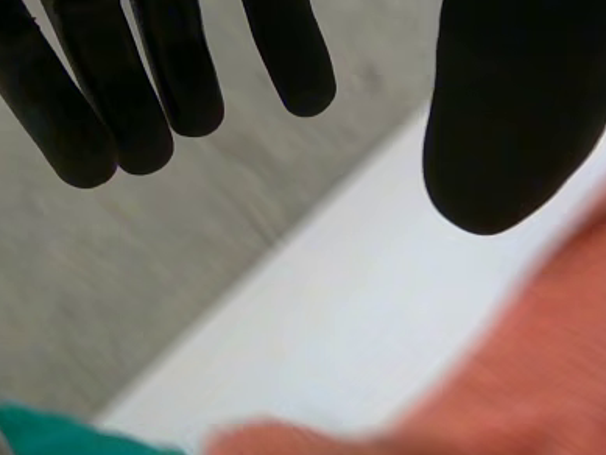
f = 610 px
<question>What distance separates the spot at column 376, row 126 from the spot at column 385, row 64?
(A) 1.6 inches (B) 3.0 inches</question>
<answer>B</answer>
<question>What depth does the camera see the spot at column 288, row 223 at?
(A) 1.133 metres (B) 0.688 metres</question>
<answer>B</answer>
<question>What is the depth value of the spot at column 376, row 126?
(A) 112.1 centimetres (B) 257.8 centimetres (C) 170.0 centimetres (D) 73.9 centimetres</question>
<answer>D</answer>
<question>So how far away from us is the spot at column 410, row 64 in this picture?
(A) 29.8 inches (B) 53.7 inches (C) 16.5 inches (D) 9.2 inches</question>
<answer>A</answer>
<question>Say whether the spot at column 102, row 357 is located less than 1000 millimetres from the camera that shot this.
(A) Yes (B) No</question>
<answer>A</answer>
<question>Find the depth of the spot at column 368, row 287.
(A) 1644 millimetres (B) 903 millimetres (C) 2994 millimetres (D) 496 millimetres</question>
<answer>D</answer>
